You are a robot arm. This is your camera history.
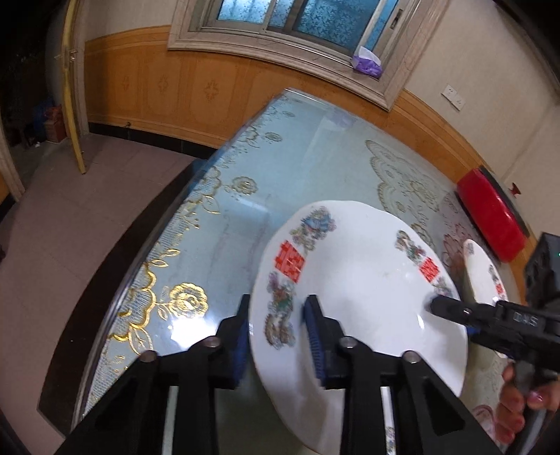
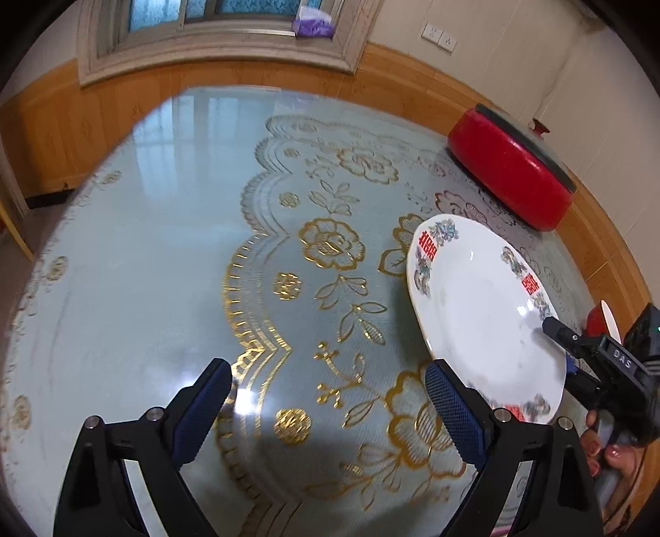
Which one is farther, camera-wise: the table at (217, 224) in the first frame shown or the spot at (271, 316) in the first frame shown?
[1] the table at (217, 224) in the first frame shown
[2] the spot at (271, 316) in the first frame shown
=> 1
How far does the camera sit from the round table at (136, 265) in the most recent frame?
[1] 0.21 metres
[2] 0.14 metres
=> 2
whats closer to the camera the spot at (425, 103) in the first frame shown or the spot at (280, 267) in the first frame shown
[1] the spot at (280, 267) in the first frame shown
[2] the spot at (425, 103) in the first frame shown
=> 1
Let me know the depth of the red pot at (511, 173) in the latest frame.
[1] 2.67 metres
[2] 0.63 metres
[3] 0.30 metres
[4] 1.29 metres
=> 3
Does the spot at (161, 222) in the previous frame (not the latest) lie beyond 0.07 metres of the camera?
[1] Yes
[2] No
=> 1
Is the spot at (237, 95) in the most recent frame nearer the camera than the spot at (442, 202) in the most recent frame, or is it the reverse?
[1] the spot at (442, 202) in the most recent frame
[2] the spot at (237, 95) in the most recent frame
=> 1
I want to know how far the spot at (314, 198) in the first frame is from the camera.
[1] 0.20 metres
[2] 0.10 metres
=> 1
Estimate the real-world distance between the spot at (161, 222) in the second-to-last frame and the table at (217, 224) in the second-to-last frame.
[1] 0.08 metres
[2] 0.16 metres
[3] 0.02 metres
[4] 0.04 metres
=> 4
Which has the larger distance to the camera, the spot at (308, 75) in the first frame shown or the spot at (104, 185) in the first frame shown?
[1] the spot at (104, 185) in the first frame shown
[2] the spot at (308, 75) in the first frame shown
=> 1
